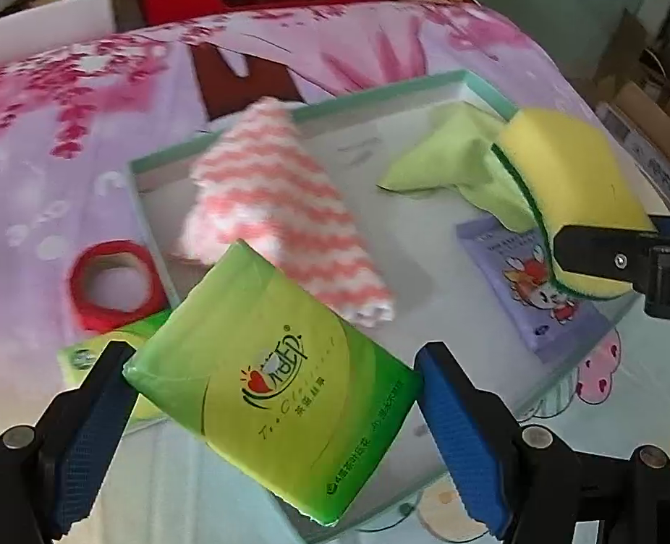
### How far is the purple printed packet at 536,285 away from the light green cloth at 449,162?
About 9.4 cm, straight-line.

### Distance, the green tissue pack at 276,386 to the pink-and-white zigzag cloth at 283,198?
Roughly 13.3 cm.

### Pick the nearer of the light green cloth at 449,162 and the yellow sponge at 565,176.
Pretty sure it's the yellow sponge.

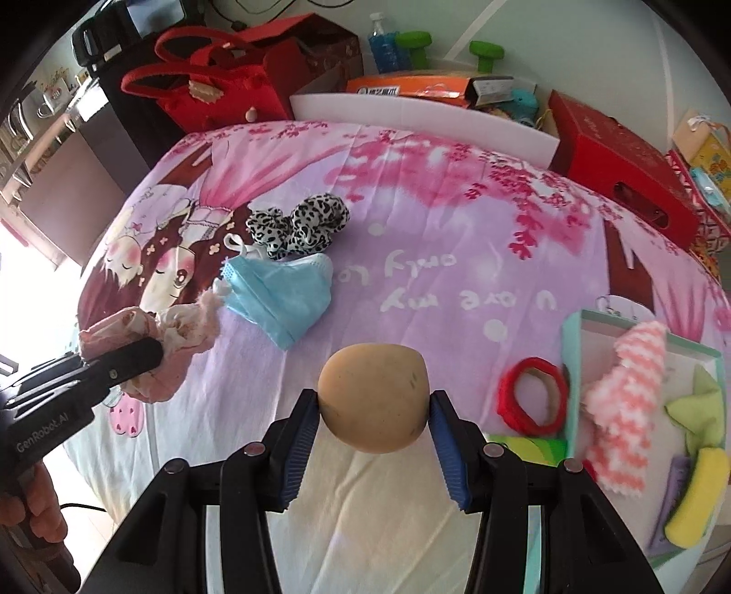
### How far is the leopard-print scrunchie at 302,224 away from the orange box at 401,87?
About 30.5 cm, straight-line.

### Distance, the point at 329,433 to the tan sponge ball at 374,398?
Roughly 8.8 cm.

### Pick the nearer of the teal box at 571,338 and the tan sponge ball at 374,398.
Pretty sure it's the tan sponge ball.

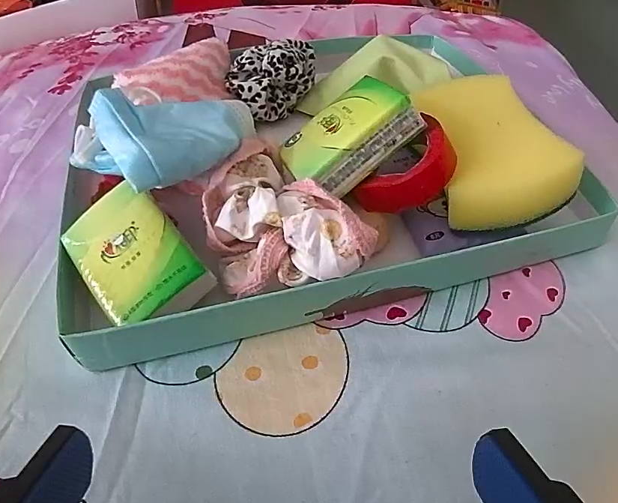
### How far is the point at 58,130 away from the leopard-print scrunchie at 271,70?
About 17.1 cm, straight-line.

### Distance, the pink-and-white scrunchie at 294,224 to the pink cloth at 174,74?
Roughly 14.9 cm.

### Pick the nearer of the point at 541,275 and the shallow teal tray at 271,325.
Pretty sure it's the shallow teal tray at 271,325.

